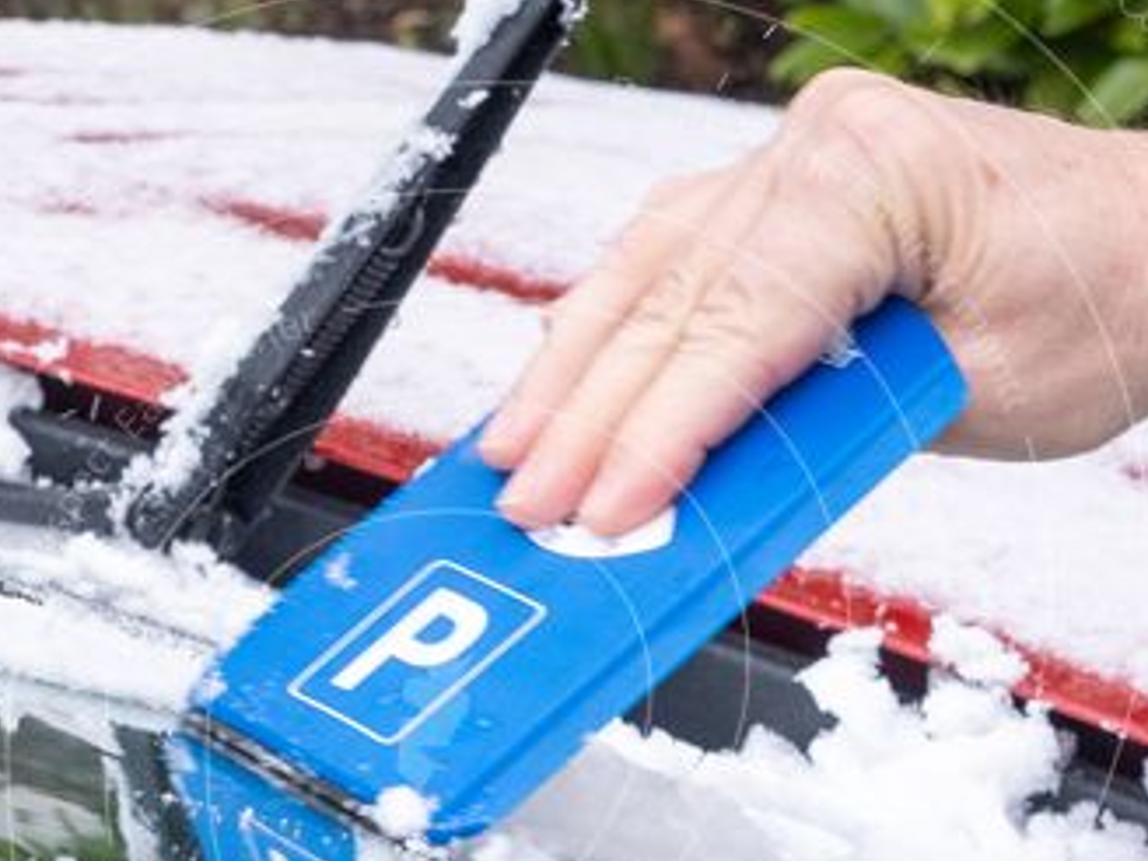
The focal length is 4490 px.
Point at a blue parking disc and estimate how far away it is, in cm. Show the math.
Pixel: (554, 610)
Endpoints: (267, 750), (960, 379)
Apparent size = sqrt((960 - 267)^2 + (750 - 379)^2) = 786 px
Actual size ≈ 14.2 cm
Depth = focal length * actual size / apparent size = 4490 * 14.2 / 786 = 81.1 cm
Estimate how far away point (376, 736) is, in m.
0.789
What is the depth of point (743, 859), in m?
0.783
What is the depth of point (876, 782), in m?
0.818
